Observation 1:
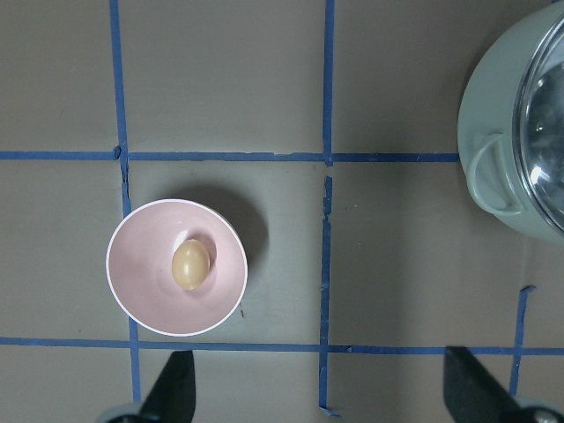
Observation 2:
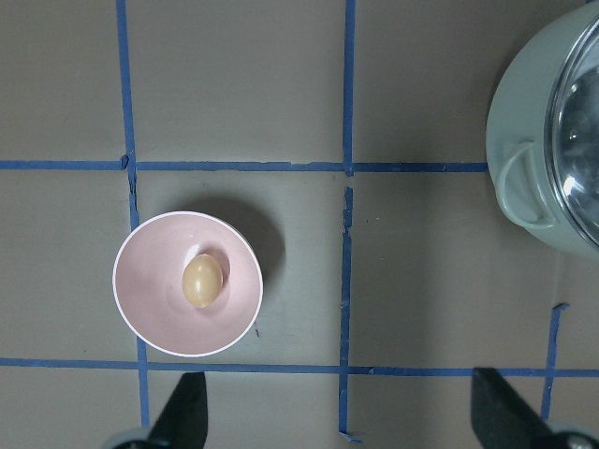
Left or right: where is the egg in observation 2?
left
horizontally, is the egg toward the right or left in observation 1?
left
